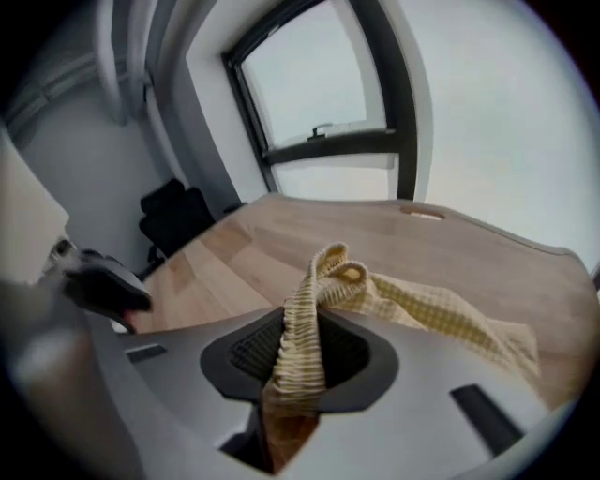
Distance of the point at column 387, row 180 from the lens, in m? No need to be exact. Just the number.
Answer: 0.59
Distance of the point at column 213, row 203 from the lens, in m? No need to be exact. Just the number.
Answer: 1.21
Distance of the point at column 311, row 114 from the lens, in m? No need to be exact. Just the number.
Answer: 0.63
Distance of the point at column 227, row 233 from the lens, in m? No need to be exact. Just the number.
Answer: 0.46
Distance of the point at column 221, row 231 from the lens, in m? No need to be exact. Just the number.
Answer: 0.49
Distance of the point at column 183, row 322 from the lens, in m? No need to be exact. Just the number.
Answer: 0.21
